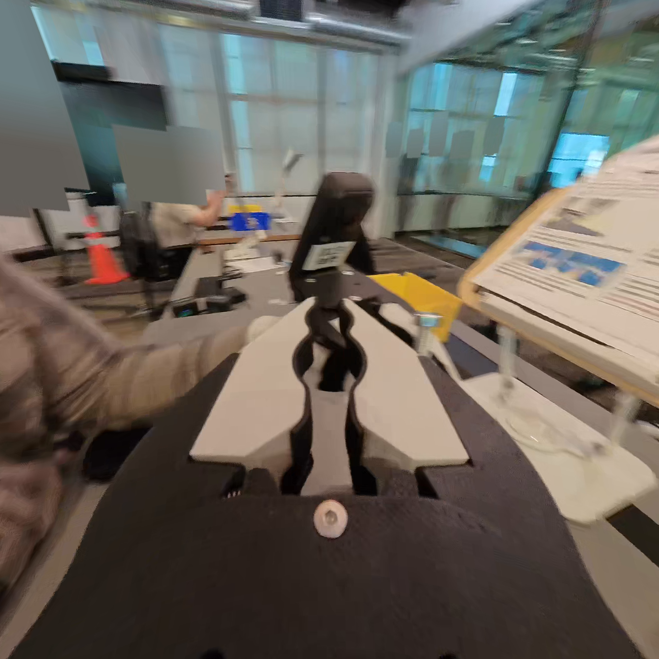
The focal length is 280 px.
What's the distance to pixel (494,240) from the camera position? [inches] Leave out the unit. 177.8
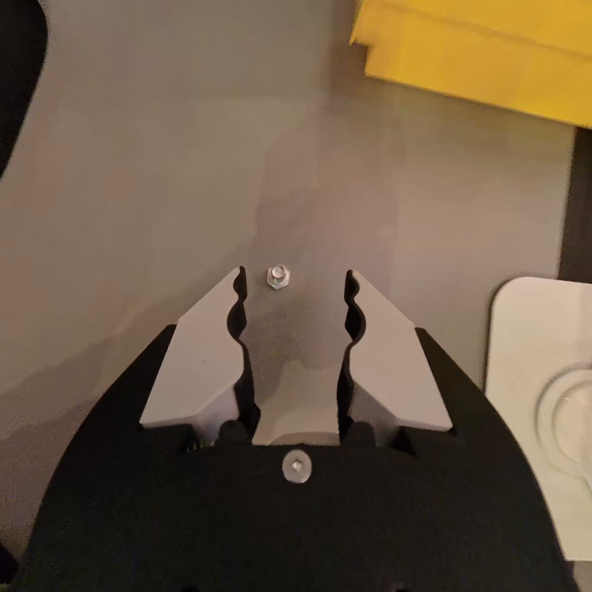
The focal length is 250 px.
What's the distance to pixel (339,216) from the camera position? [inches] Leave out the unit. 7.8
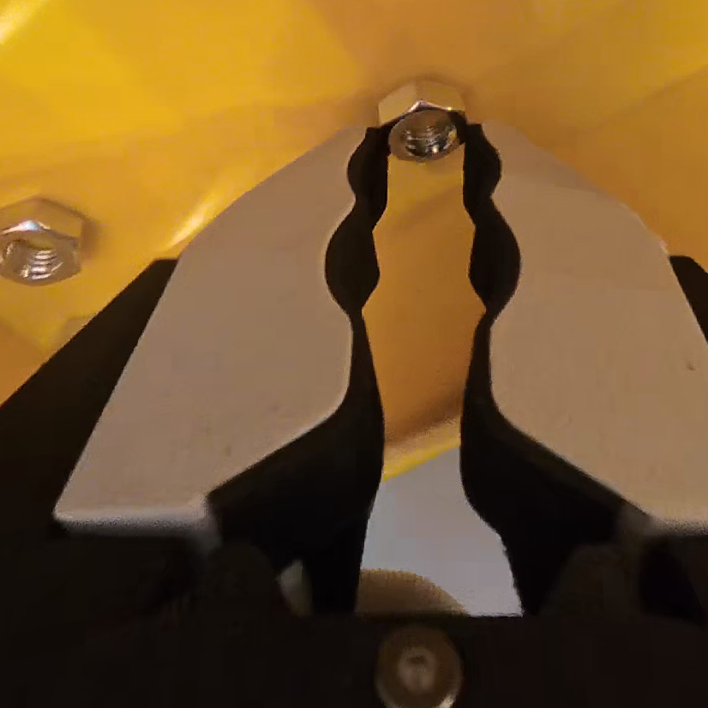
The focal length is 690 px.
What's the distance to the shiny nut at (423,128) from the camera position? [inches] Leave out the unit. 4.9
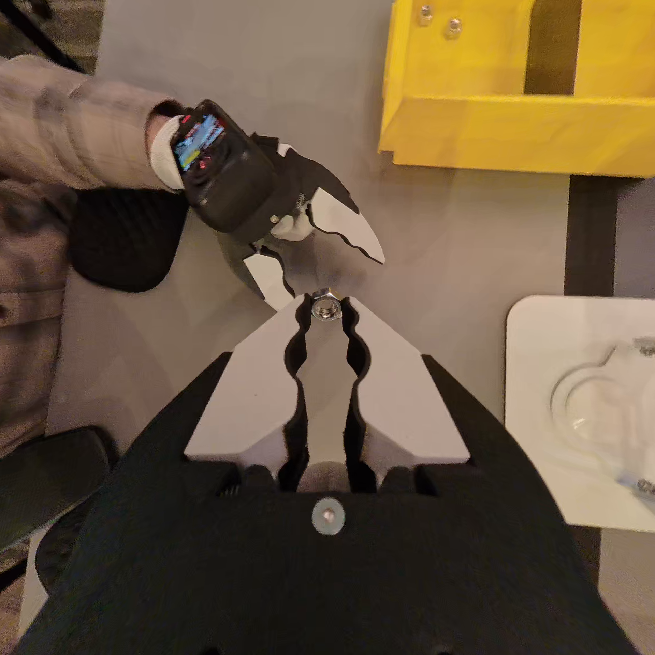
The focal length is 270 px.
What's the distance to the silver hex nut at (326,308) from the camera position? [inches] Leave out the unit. 6.1
